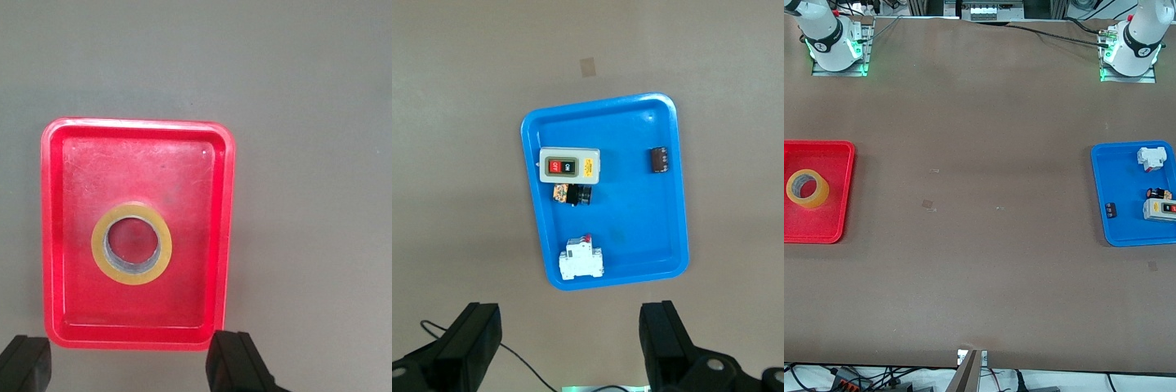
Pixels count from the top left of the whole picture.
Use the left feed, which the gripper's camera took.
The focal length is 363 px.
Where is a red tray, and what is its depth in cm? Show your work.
Pixel: (78, 168)
Edge pixels: (133, 349), (138, 120)
Apparent size = sqrt((138 - 133)^2 + (349 - 120)^2) = 229 px
Physical size ≈ 33.1 cm
Distance from the camera = focal length * physical size / apparent size = 363 * 33.1 / 229 = 52.5 cm
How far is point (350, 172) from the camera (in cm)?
52.6
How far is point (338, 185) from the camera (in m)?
0.529
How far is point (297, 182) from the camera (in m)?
0.529
